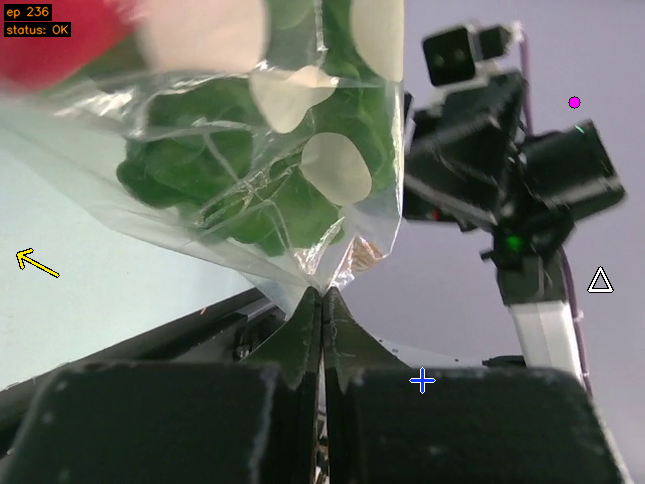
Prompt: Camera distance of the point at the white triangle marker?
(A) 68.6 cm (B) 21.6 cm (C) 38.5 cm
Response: A

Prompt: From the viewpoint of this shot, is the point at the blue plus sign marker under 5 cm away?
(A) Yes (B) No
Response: A

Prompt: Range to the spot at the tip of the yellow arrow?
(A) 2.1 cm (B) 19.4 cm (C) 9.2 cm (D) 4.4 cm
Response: B

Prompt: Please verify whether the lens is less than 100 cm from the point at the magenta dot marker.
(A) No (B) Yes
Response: B

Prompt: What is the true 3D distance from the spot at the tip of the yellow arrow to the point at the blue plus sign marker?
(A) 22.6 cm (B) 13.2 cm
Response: A

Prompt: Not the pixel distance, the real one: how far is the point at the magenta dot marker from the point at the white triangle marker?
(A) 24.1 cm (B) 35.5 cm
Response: B

